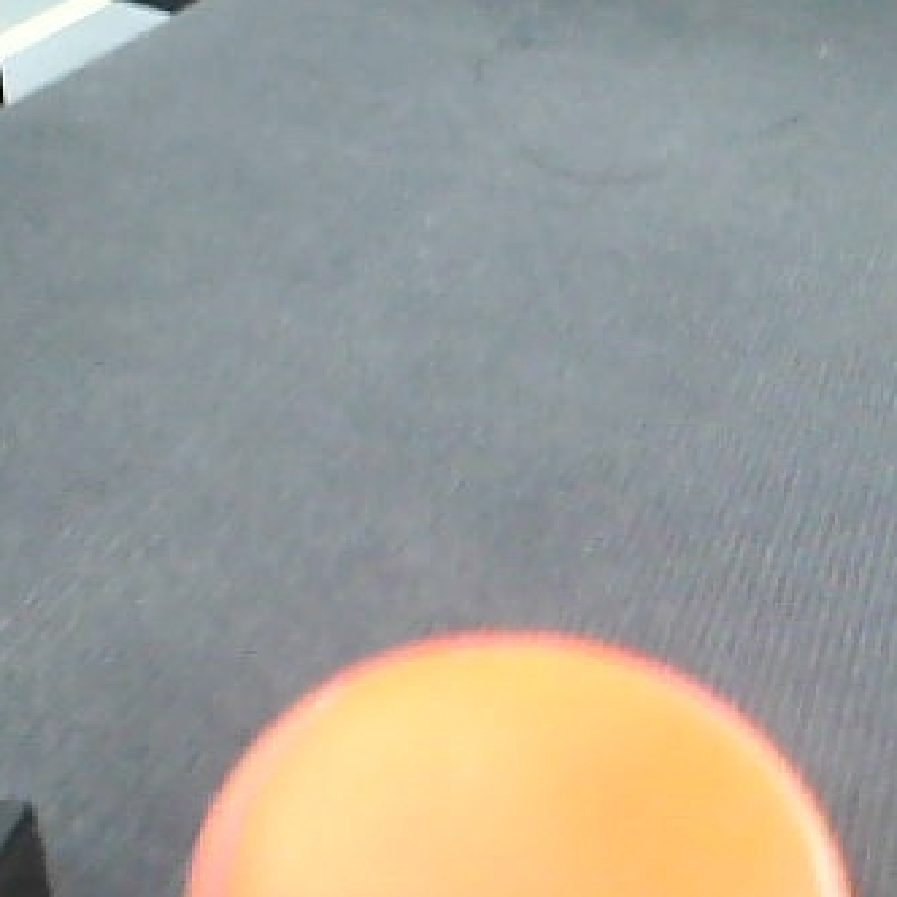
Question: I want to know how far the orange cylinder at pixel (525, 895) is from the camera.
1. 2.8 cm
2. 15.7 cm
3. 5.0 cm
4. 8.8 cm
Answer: 4.

